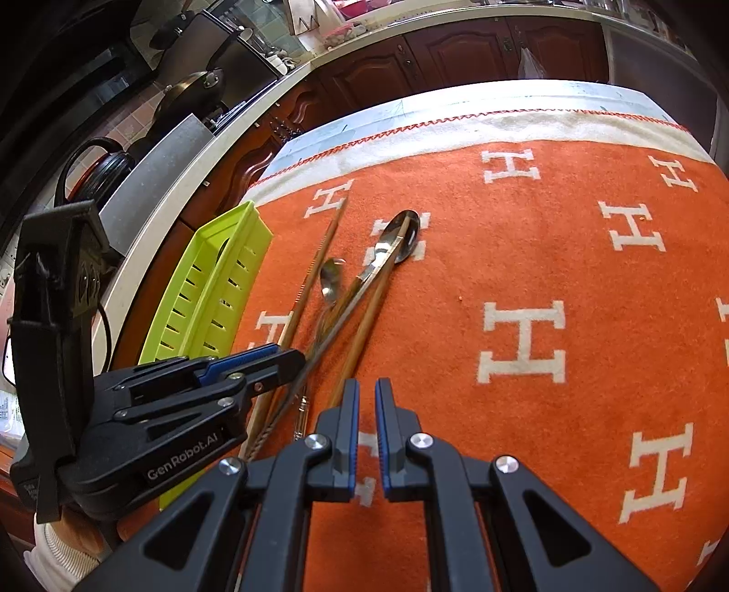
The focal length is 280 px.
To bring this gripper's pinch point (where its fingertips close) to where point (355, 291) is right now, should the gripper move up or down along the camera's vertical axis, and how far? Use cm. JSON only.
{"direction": "up", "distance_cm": 5.1}

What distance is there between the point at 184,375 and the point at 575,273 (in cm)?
23.0

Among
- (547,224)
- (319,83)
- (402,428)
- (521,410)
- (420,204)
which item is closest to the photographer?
(402,428)

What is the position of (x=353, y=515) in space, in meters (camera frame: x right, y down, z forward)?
(-0.006, 0.105, 0.118)

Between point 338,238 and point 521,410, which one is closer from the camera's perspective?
point 521,410

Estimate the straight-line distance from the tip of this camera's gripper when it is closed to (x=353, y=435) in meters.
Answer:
0.048

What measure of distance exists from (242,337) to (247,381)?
0.356 feet

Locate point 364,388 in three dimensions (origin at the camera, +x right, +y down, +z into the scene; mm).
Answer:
(-1, 41, 152)

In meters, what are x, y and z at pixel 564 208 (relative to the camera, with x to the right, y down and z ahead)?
(0.132, -0.070, 0.141)

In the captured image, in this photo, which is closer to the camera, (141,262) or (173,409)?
(173,409)

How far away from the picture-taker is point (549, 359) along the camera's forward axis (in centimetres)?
11.2

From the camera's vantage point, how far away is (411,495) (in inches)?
2.57

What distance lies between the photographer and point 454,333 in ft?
0.467

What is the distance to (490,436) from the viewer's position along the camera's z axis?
110 mm

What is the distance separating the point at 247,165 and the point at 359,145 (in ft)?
1.212

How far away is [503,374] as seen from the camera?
0.121 m

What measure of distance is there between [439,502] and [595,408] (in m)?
0.097

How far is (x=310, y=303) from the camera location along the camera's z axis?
0.201m

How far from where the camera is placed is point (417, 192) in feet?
0.676

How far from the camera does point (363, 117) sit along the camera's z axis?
0.353 m

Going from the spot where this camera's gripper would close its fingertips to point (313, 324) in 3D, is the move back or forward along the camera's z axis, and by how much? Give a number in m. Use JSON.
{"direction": "forward", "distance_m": 0.062}

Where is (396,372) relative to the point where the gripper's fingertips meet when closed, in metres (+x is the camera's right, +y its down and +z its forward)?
(0.016, -0.005, 0.018)

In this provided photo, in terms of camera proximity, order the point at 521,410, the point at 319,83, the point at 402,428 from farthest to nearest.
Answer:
the point at 319,83 → the point at 521,410 → the point at 402,428

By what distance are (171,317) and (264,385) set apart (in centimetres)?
21.1

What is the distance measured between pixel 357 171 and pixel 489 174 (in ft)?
0.446

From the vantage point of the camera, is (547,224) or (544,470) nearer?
(544,470)

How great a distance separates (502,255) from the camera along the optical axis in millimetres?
149
